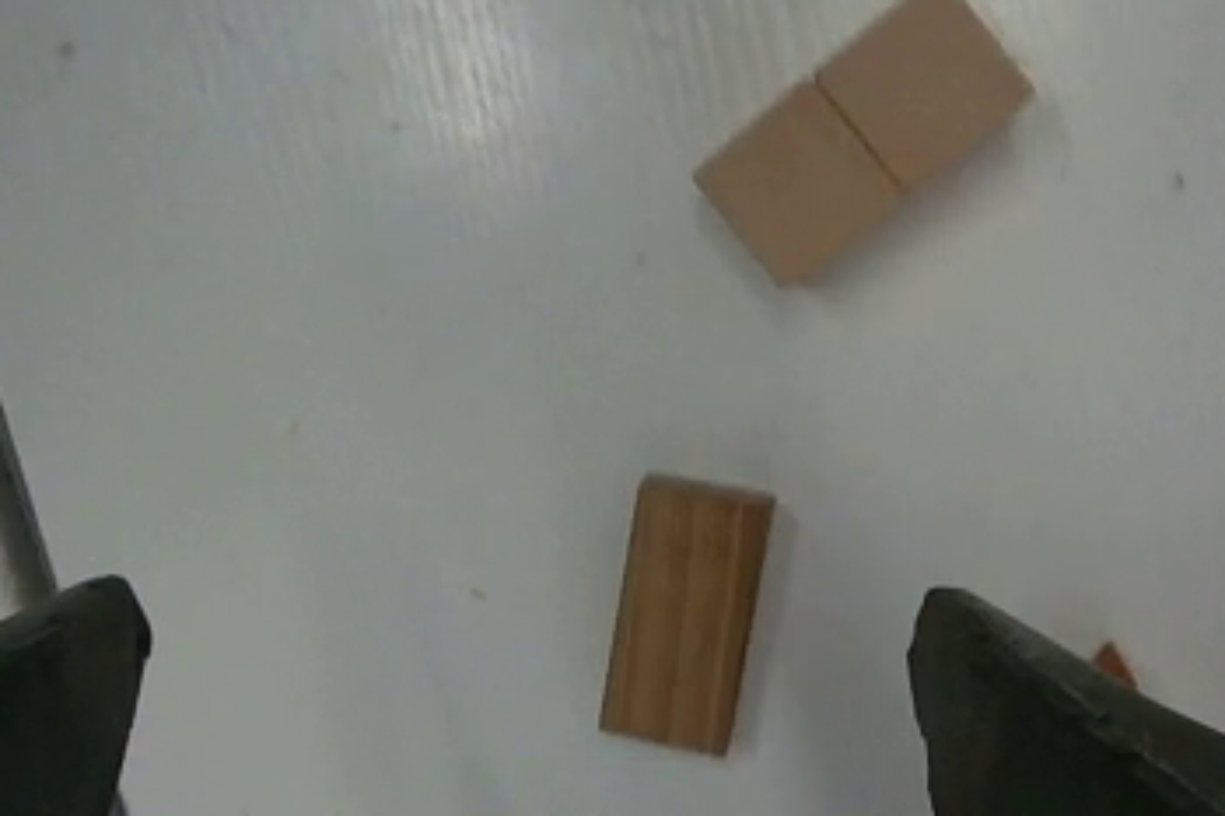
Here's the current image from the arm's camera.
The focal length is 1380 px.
Whats the length of the small grooved reddish-tan wooden block
No need to be exact. Write numbers in words. -> Six centimetres
Which object has the greater depth, the pale tan wooden cuboid or the small grooved reddish-tan wooden block? -> The small grooved reddish-tan wooden block
open gripper how much for the small grooved reddish-tan wooden block? No need to be exact. Write numbers in words. -> Three centimetres
